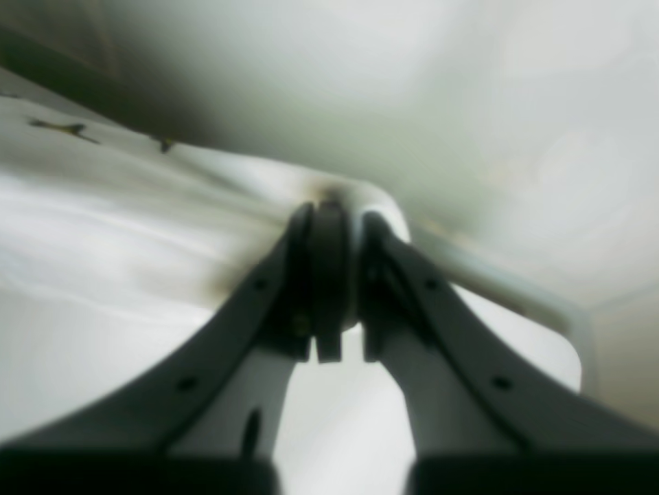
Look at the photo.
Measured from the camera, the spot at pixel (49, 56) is 70 cm away.
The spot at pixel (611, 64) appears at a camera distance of 36 cm.
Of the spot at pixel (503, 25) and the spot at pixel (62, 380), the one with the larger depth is the spot at pixel (62, 380).
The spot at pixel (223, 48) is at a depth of 55 cm.
